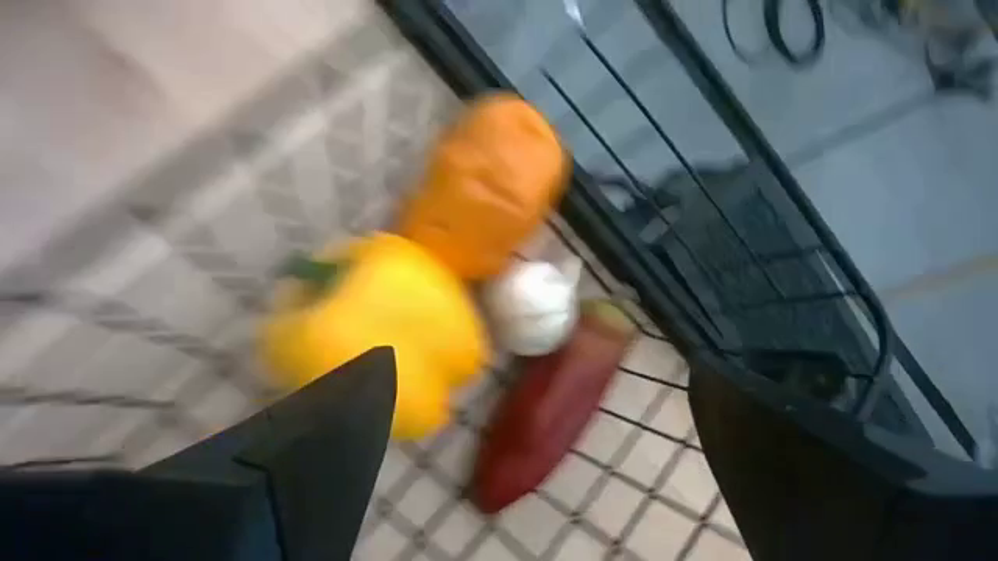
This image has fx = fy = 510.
Q: If the robot collected items in top-down order as shown in the photo, which of the red chilli @ (x=545, y=413) or the garlic @ (x=530, y=304) would be collected earlier?
A: the garlic
Q: If the garlic @ (x=530, y=304) were turned to face the yellow pepper @ (x=375, y=326), would it be facing to the right or left in the photo?
A: left
Q: If you convert top-origin pixel y to y-up coordinates using y' = height - y, which has the larger y', the red chilli @ (x=545, y=413) or the garlic @ (x=530, y=304)?
A: the garlic
Q: Looking at this photo, which side of the yellow pepper @ (x=375, y=326) holds the red chilli @ (x=545, y=413), left or right?
A: right
